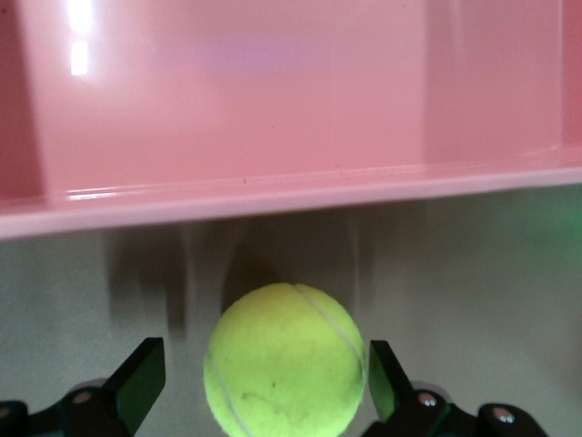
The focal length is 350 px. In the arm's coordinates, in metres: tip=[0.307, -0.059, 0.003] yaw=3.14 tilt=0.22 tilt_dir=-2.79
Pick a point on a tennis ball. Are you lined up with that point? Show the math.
Tennis ball: at (285, 357)
Spot straight below the gripper: (270, 348)
Offset right in the picture: about -0.001 m
Offset up in the picture: about 0.015 m, after correcting for the viewing angle (in raw pixels, the point is below the landing spot)
Picture right, in the arm's axes = (cos(yaw), sin(yaw)) = (cos(3.14), sin(3.14)) = (-1.000, 0.002)
Picture up, in the arm's axes = (-sin(yaw), cos(yaw)) = (-0.002, -1.000)
Move = offset right * picture right + offset up * picture up = -0.001 * (-1.000, 0.002) + 0.015 * (-0.002, -1.000) = (0.001, -0.015) m
Goal = tip + move = (0.307, -0.059) + (0.001, -0.015) = (0.308, -0.074) m
Distance to move = sqrt(0.001^2 + (-0.015)^2) = 0.015 m
Lined up (within 0.02 m)? 0.015 < 0.02, so yes
